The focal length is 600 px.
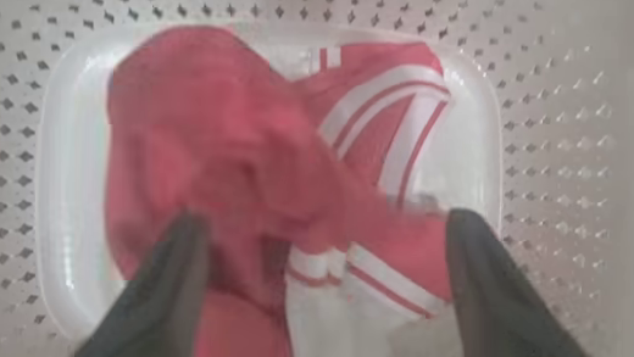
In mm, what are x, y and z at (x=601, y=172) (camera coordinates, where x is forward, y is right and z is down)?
(227, 111, -3)

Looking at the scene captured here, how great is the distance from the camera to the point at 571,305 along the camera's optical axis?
23.5cm

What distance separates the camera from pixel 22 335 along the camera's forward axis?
326mm

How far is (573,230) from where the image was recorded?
0.24m

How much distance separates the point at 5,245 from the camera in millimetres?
342

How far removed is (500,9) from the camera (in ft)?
0.85

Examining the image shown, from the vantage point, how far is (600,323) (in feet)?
0.72

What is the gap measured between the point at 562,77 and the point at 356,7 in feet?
0.38

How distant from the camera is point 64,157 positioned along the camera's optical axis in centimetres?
36.2

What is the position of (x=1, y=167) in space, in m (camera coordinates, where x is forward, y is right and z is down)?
(0.343, -0.176, -0.006)

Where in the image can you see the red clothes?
[226,126]

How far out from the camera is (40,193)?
36.1 cm
